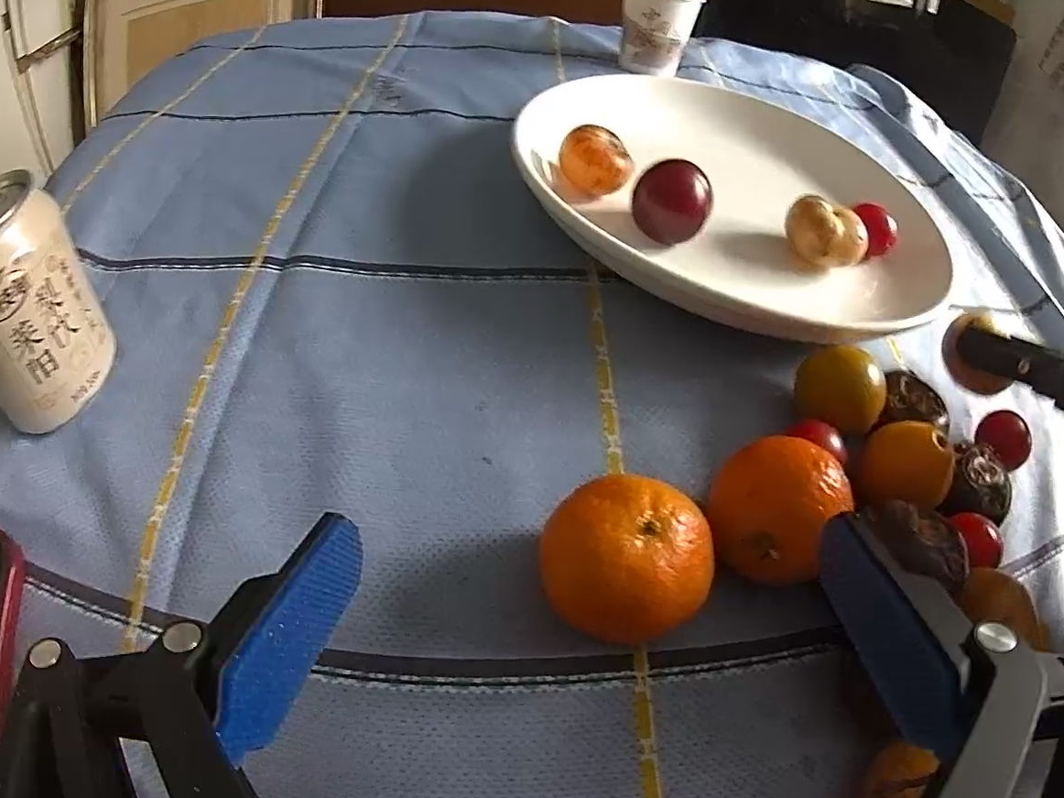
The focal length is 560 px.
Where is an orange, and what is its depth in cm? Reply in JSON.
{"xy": [626, 556], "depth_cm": 13.1}
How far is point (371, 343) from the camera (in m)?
0.210
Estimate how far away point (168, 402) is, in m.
0.173
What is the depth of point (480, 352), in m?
0.216
